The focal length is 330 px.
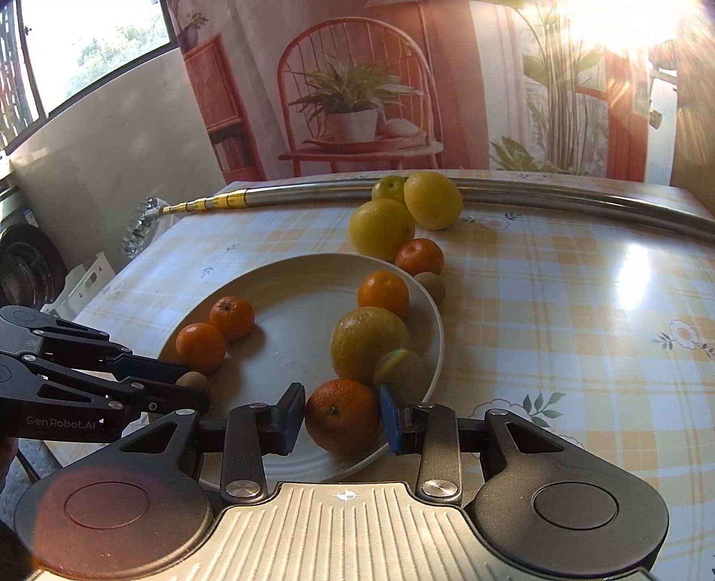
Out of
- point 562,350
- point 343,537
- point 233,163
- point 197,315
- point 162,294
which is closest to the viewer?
point 343,537

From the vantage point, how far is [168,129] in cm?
108.1

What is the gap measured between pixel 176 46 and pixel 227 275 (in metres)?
1.25

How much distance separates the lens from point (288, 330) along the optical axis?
0.845ft

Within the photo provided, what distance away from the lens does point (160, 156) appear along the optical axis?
1.14 meters

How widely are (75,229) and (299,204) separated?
4.477 feet

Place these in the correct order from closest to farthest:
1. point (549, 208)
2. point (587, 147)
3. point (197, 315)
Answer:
point (197, 315)
point (549, 208)
point (587, 147)

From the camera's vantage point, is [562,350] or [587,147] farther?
[587,147]

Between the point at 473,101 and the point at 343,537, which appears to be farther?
the point at 473,101

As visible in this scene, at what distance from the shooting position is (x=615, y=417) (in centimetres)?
14.2

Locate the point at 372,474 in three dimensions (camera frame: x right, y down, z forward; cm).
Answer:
(1.5, 7.9, 14.8)

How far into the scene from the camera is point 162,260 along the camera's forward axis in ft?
1.44

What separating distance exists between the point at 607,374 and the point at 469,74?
0.70 meters

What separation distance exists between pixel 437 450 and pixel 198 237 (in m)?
0.48

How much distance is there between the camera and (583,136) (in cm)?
51.7

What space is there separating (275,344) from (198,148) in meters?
1.28

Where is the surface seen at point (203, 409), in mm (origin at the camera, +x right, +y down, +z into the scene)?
(-89, 63, 196)

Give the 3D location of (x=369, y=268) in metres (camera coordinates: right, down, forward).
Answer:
(0.021, -0.034, 0.261)

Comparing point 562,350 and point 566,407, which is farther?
point 562,350

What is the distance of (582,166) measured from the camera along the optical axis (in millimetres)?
562

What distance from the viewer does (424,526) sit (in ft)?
0.16

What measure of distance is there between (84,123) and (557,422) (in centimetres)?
164.8

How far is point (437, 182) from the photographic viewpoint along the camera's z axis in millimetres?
304
